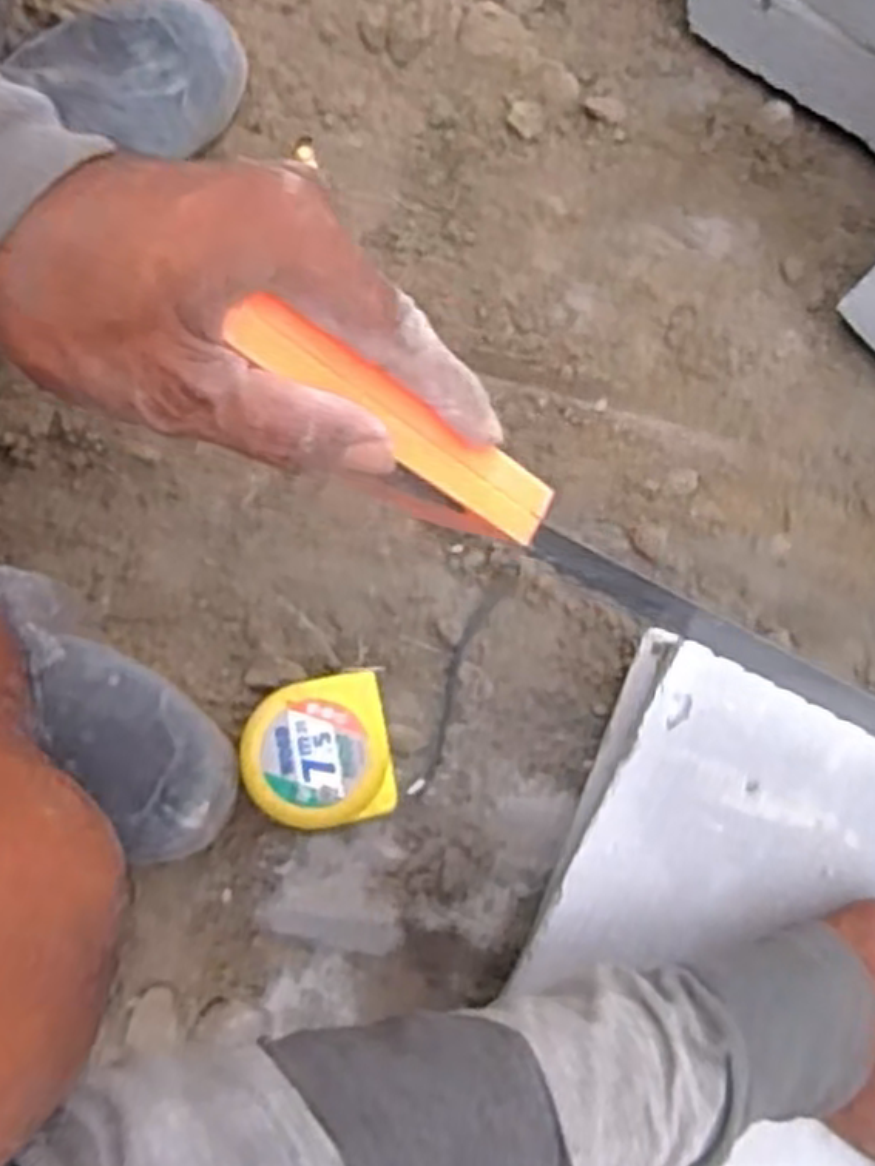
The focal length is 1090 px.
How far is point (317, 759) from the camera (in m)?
0.545
